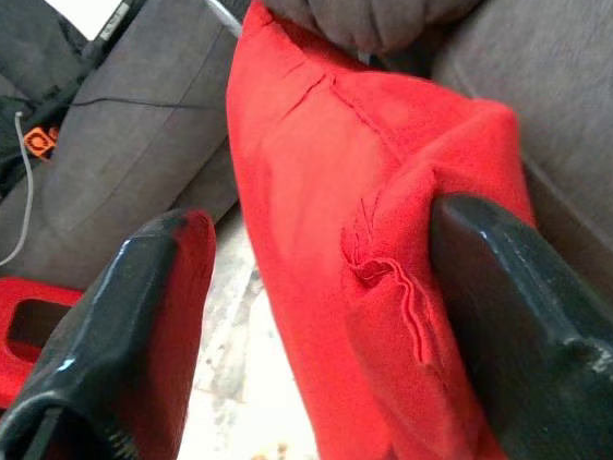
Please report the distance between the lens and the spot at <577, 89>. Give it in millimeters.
I'd estimate 157 mm.

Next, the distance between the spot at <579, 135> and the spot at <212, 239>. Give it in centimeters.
I'd say 12.9 cm.

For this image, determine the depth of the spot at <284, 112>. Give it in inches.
I'd estimate 9.9 in.

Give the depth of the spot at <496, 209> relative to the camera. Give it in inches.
Estimated at 3.0 in.

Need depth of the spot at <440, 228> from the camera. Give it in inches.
Roughly 3.4 in.

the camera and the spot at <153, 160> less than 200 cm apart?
yes

